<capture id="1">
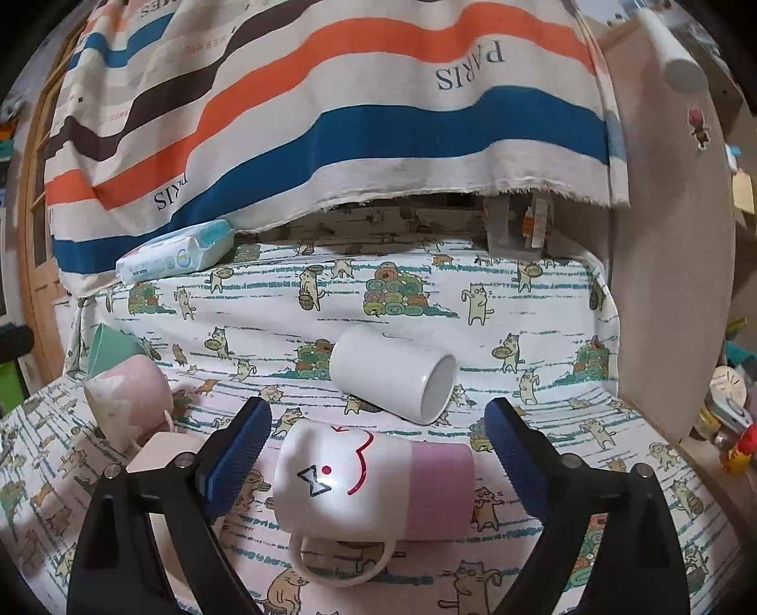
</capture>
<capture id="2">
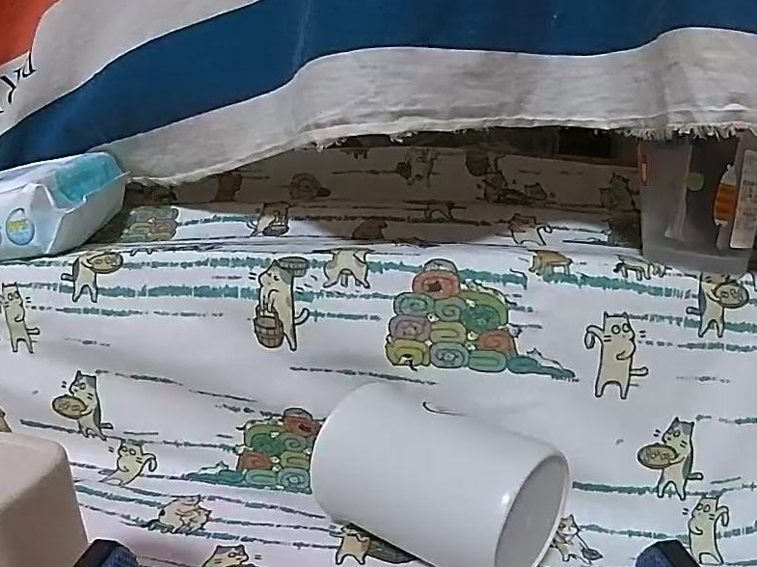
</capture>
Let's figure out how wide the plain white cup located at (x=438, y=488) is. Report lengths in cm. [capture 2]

approximately 7.3 centimeters

